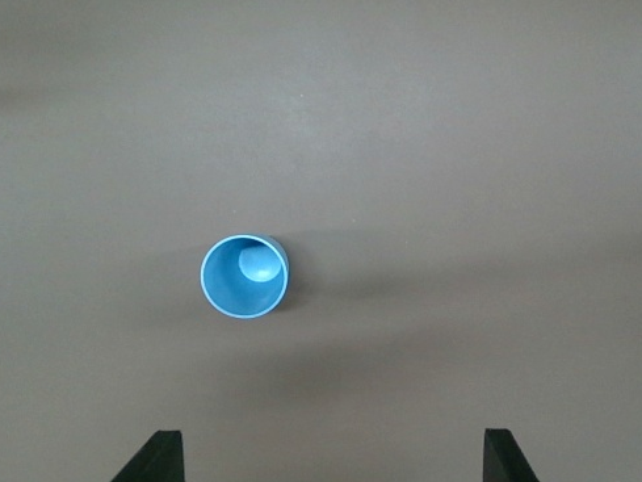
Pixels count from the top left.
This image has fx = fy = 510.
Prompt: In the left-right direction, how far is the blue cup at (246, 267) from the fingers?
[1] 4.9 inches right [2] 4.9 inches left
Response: [2]

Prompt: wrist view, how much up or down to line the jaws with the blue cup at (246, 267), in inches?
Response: 0.2 inches up.

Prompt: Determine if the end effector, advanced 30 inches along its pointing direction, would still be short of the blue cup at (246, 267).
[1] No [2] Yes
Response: [1]

